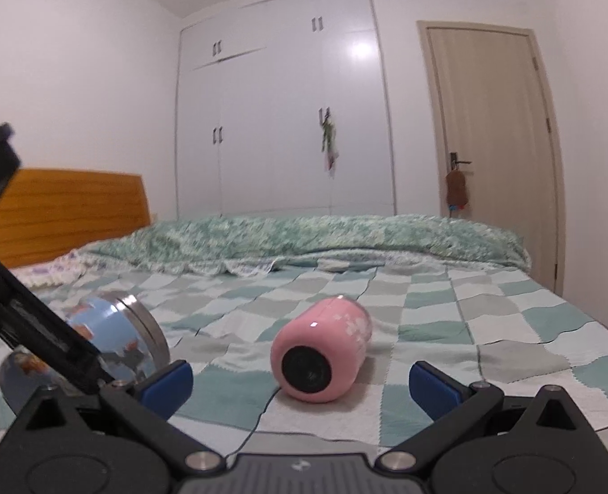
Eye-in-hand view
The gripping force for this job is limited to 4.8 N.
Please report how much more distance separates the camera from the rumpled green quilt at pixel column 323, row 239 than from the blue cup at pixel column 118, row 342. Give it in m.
My estimate is 0.90 metres.
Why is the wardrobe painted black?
The wardrobe isn't black; it is white.
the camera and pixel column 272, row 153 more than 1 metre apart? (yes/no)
yes
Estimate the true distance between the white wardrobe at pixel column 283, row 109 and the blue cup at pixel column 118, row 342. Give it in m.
Straight line: 2.41 metres.
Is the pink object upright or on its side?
The pink object is lying on its side.
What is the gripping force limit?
The gripping force limit is 4.8 N.
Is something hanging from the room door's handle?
Yes, something is hanging there.
